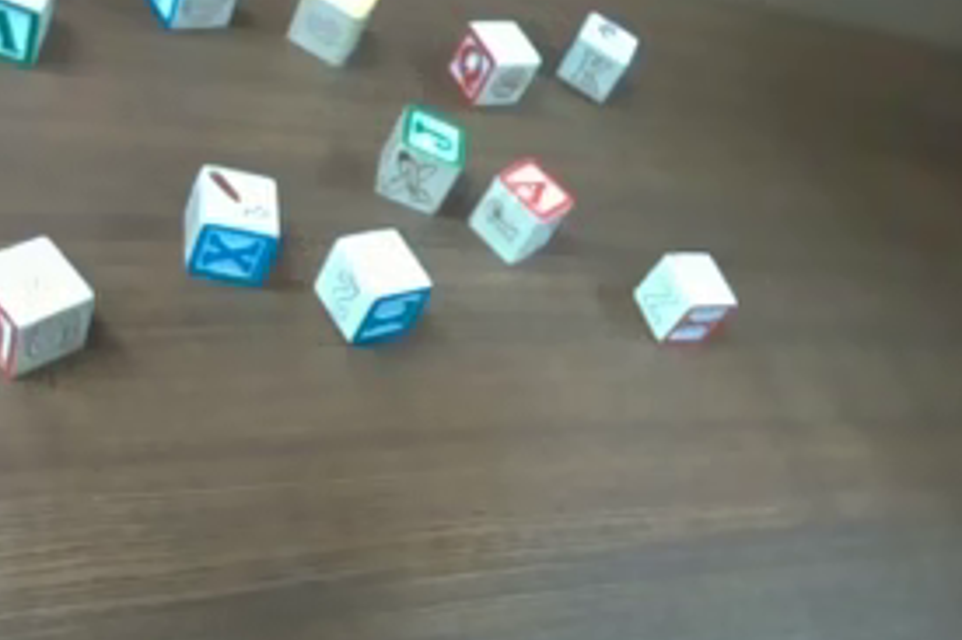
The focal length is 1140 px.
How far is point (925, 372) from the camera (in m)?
0.61
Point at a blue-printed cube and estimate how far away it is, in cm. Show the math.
Location: (232, 225)
Opposite edges: (232, 169), (232, 281)
Apparent size = 281 − 169 = 112 px
True size ≈ 4.2 cm
Distance from the camera = focal length × true size ÷ apparent size = 1140 × 4.2 ÷ 112 = 42.8 cm
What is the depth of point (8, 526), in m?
0.35
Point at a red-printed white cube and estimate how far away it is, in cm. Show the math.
Location: (683, 295)
Opposite edges: (648, 317), (723, 280)
Apparent size = √((723 − 648)² + (317 − 280)²) = 84 px
True size ≈ 3.8 cm
Distance from the camera = focal length × true size ÷ apparent size = 1140 × 3.8 ÷ 84 = 51.6 cm
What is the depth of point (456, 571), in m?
0.41
